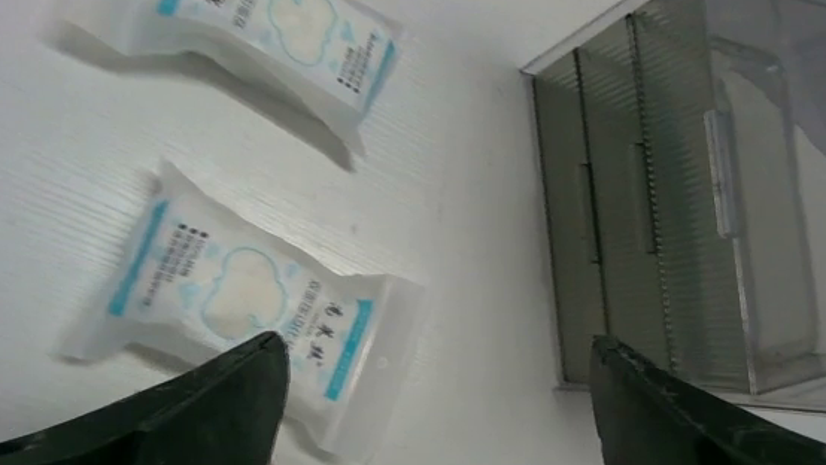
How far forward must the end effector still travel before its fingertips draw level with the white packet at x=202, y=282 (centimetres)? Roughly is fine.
Close to 10 centimetres.

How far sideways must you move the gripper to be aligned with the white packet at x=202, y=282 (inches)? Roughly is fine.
Roughly 5 inches left for the white packet at x=202, y=282.

